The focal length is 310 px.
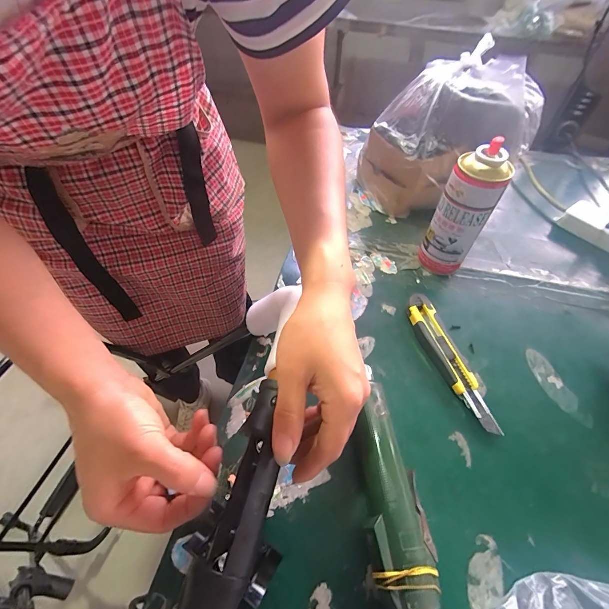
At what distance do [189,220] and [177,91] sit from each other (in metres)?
0.242

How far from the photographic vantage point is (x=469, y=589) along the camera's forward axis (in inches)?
10.53

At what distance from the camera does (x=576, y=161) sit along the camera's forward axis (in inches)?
24.84

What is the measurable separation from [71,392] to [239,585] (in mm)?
161

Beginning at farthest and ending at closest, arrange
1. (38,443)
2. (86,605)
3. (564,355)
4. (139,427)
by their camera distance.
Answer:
(38,443) > (86,605) > (564,355) > (139,427)

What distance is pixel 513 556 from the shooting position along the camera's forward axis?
0.280 meters

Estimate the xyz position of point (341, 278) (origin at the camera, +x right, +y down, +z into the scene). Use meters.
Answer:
(0.028, -0.020, 0.243)

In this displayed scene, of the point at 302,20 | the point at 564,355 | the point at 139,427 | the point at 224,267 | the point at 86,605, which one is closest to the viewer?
the point at 139,427

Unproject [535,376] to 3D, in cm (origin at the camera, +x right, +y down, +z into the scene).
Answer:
(28.3, 8.9, 38.4)

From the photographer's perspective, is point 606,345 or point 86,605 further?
point 86,605

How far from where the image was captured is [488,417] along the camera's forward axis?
1.129 ft

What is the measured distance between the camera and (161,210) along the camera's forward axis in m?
0.473

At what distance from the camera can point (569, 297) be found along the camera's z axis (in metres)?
0.450

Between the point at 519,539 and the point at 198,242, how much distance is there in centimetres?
56.3

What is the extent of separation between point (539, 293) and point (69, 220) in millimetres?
658

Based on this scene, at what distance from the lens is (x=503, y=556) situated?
281 mm

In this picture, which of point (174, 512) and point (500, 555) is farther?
point (500, 555)

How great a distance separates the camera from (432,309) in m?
0.421

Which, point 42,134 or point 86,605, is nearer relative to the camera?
point 42,134

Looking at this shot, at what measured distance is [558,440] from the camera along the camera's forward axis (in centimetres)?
33.8

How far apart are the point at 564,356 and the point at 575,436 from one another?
10.1 cm

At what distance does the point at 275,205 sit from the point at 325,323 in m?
1.491

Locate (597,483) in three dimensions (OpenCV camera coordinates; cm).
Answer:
(29.6, 18.1, 31.6)
